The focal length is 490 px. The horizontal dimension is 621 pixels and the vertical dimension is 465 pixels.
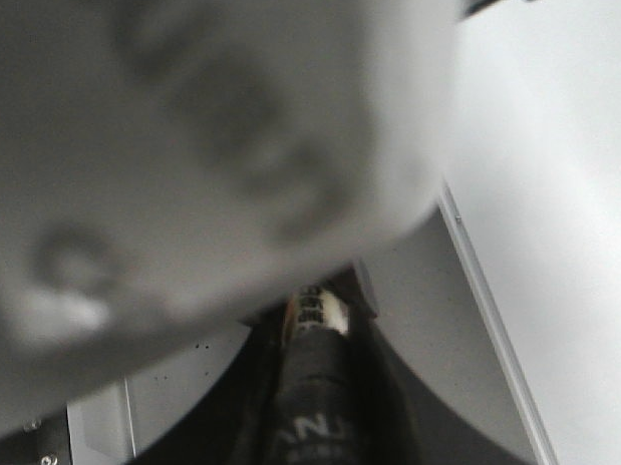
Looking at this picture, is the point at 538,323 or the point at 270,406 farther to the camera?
the point at 538,323

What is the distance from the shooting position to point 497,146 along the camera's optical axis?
0.376 metres

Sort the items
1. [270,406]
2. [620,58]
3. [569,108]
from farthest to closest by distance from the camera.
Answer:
[569,108], [620,58], [270,406]

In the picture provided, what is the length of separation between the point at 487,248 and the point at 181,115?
339mm

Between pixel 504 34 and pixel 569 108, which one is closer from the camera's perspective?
pixel 569 108

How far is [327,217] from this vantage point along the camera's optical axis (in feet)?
0.434

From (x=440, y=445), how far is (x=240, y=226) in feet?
0.236

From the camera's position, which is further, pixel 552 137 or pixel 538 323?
pixel 538 323

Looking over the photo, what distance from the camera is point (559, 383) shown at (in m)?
0.344

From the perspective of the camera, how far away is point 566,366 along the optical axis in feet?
1.110

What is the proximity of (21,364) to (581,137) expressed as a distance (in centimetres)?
32.1

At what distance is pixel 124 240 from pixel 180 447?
2.33 inches

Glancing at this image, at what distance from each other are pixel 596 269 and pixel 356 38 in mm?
254

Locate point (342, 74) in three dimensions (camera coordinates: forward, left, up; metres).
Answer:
(0.129, -0.008, 0.041)

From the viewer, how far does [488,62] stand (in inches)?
14.67

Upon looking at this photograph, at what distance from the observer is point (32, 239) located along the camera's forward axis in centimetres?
10.8

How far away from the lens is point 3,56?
90mm

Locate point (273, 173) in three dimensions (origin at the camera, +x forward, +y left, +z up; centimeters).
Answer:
(11.8, 0.9, 1.4)

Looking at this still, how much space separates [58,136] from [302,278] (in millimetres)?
70

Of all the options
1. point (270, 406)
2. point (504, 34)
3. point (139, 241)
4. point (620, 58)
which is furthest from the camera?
point (504, 34)

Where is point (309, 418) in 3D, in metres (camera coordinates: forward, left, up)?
(0.075, 0.000, -0.028)

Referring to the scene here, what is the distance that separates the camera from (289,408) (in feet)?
0.253

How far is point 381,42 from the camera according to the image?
6.51 inches
